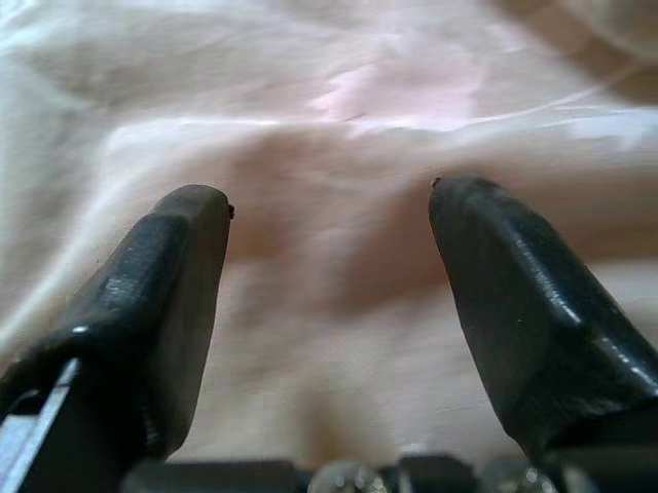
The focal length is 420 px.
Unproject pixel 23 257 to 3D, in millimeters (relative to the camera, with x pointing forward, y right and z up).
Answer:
(118, -87, -5)

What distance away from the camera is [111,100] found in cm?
13.7

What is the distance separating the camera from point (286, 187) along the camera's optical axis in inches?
4.98

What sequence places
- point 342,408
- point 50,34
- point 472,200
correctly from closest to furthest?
point 472,200
point 342,408
point 50,34

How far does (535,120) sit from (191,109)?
0.368 ft

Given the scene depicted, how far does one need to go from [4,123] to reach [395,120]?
123 millimetres

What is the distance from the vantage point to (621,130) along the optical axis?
0.409ft

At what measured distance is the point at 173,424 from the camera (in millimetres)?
63

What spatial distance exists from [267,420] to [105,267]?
0.073 m

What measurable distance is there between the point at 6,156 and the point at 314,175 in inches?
3.73

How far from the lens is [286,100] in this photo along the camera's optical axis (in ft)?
0.464

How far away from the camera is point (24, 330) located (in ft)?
0.365

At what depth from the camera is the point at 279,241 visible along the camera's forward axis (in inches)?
4.84

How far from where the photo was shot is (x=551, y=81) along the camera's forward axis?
14.3cm

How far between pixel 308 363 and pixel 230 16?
116 millimetres

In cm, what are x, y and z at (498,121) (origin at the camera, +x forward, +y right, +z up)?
(13.2, 5.5, 3.8)

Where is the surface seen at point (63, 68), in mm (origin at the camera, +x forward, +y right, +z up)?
(137, -88, 57)

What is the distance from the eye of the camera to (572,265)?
0.061m

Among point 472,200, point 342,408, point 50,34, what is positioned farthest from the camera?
point 50,34

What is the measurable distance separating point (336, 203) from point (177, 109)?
0.211 feet

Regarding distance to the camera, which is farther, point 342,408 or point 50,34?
point 50,34

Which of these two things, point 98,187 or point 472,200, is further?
point 98,187
